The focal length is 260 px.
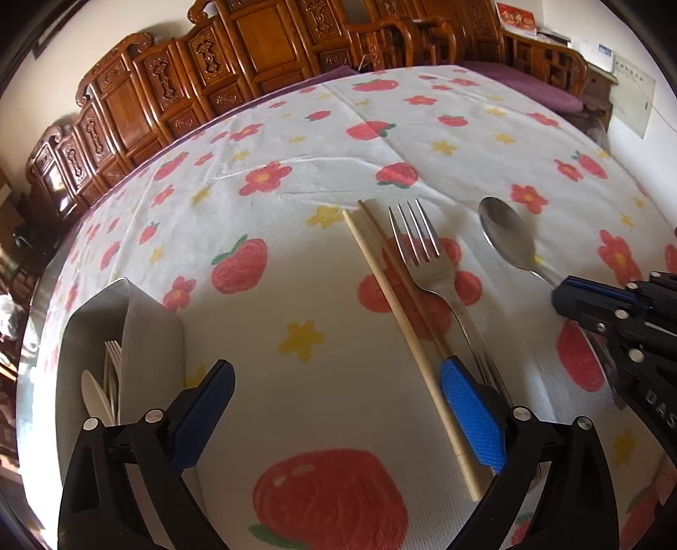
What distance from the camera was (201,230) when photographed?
8.65 inches

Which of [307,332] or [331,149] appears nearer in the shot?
[307,332]

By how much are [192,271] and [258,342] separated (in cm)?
9.9

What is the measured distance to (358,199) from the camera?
19.1 centimetres

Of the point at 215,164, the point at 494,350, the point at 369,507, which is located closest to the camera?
the point at 369,507

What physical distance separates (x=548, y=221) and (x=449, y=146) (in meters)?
0.119

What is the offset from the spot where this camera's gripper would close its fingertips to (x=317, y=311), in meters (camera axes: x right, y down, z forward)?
(-0.012, -0.021, 0.019)

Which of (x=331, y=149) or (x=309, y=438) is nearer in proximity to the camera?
(x=309, y=438)

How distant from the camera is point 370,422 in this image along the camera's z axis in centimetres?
11.3

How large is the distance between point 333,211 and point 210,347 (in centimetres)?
13.0

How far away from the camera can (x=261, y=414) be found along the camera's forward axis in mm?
125

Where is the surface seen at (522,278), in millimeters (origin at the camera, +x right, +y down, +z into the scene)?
(112, -6, 130)

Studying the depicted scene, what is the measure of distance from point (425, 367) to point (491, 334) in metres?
0.041

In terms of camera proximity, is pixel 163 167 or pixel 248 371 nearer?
pixel 248 371

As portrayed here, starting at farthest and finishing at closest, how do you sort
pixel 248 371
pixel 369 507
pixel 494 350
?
pixel 248 371 → pixel 494 350 → pixel 369 507

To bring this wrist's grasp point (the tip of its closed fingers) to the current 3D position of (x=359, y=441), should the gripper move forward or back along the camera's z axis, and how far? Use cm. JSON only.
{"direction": "back", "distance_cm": 2.1}

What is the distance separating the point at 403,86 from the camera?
32.1 cm

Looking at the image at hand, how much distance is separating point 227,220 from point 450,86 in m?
0.401

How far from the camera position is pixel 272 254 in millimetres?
181

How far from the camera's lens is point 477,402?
7.6 centimetres

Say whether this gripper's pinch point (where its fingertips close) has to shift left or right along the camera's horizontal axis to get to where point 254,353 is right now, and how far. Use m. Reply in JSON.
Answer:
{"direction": "left", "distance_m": 0.049}

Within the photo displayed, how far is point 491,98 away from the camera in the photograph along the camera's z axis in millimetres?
265

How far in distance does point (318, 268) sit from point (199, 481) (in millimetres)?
158

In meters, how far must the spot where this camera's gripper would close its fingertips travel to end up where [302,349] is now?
0.021

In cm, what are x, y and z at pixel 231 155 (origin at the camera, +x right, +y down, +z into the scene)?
(-14.2, -17.8, 29.5)

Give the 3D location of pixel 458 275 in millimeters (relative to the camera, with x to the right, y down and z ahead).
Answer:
(71, -7, 141)

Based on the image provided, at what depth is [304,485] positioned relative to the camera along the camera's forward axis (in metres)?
0.101
